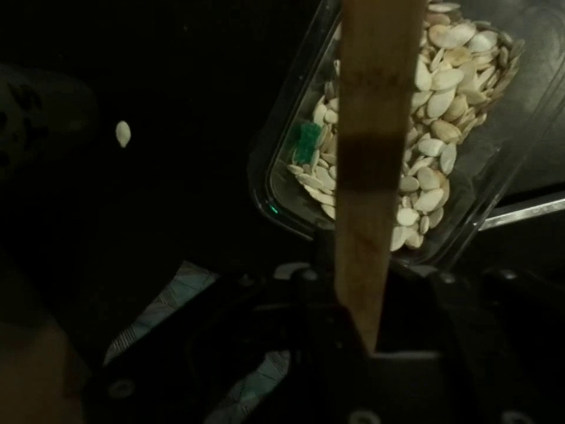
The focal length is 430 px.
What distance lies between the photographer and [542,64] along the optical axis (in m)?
0.254

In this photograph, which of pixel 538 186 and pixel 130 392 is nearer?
pixel 130 392

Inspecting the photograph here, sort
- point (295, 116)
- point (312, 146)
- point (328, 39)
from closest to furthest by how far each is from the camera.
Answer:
point (328, 39) → point (295, 116) → point (312, 146)

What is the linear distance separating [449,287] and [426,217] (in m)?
0.178

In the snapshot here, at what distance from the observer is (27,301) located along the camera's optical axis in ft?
1.298

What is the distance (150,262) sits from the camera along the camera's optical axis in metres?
0.376

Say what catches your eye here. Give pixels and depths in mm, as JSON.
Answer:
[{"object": "pumpkin seeds", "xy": [438, 100], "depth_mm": 281}]

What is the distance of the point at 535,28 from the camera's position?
0.838 ft

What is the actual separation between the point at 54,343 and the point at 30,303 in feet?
0.147

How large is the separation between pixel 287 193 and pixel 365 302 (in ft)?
0.601

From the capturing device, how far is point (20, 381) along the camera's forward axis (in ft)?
1.171

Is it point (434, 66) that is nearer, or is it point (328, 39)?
point (328, 39)

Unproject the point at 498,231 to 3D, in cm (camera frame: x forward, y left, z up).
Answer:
(32.6, -15.6, -1.4)

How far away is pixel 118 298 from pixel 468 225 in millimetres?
301

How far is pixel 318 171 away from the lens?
30.3 cm

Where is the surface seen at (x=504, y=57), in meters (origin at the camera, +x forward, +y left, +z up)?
(0.274, -0.135, 0.094)

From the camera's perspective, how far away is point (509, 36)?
274mm

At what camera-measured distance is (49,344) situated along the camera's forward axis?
1.305ft
